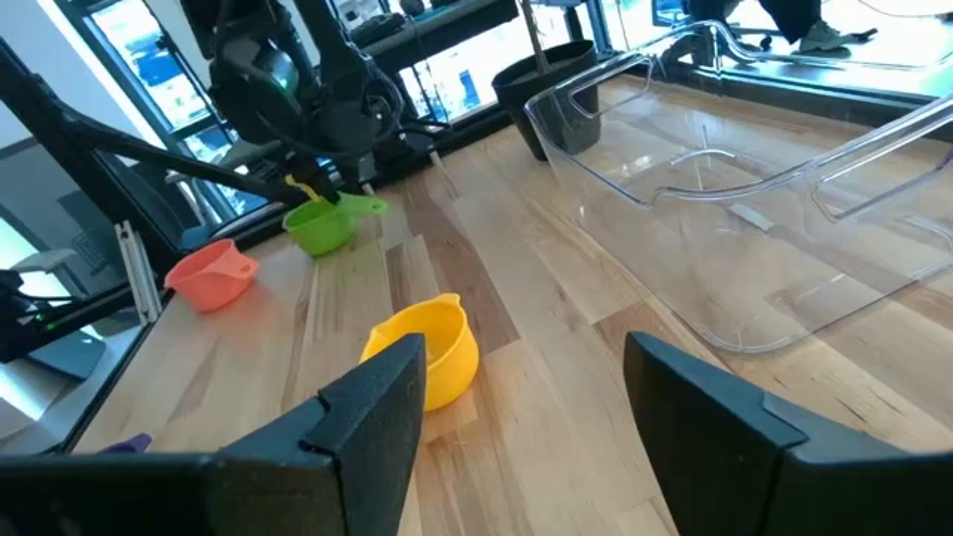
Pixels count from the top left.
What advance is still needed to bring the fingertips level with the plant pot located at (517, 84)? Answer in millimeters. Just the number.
439

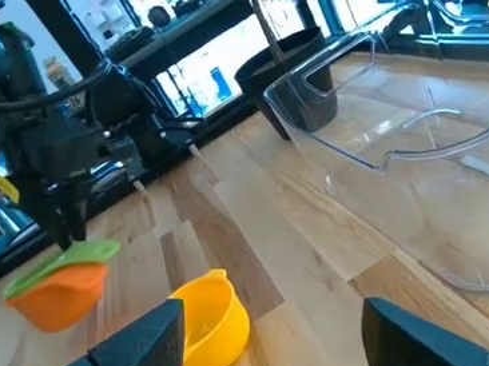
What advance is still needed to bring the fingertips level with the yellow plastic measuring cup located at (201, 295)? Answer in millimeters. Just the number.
205

